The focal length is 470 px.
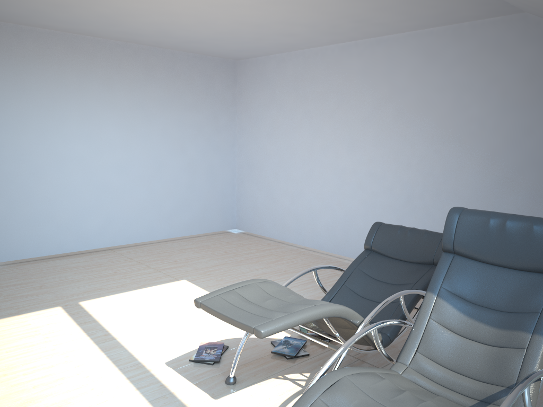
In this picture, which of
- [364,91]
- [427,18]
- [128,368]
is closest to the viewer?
[128,368]

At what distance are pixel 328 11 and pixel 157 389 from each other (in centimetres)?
384

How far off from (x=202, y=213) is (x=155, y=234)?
3.01 feet

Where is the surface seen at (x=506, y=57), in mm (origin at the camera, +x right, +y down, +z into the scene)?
(2400, -1491, 4800)

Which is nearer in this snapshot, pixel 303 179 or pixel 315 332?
pixel 315 332

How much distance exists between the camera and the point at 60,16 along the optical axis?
5.22m

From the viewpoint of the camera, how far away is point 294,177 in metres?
7.16

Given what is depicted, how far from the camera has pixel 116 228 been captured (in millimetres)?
6828

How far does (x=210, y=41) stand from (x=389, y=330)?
4.76m

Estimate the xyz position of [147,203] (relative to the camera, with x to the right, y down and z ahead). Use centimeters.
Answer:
(-188, 0, 711)

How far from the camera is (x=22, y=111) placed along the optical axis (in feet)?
19.1

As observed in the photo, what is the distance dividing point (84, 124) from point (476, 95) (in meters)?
4.90

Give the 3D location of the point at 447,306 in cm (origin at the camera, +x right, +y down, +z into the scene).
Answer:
(99, 58, 266)

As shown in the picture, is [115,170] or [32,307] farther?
[115,170]

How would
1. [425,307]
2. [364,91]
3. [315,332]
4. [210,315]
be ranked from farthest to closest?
[364,91]
[210,315]
[315,332]
[425,307]

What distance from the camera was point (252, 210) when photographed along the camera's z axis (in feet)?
26.1

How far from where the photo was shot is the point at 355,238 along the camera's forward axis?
6403mm

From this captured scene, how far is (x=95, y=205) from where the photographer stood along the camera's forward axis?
6.58 meters

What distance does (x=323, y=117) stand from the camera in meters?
6.65

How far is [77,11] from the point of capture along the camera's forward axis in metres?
5.02

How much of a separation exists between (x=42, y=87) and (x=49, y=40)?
1.94ft

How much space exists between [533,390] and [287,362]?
1728 mm

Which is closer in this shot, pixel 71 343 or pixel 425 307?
pixel 425 307
